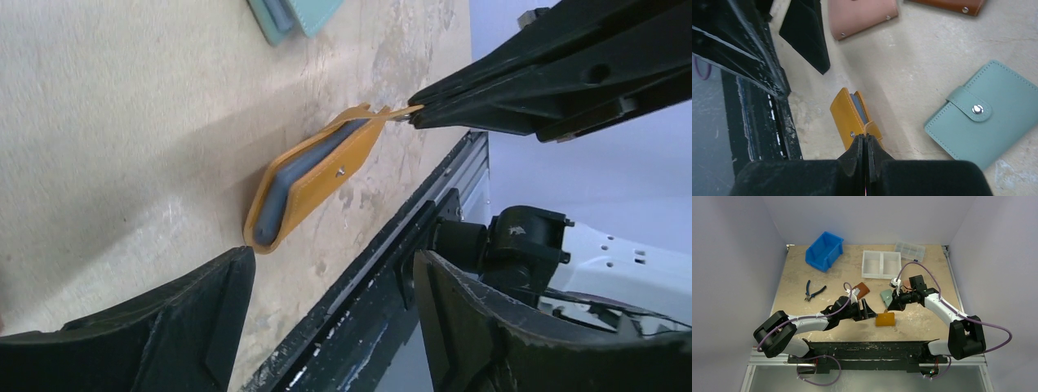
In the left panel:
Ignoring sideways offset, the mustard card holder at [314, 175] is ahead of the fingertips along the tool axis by five centimetres.
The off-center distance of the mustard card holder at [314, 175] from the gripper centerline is one centimetre left.
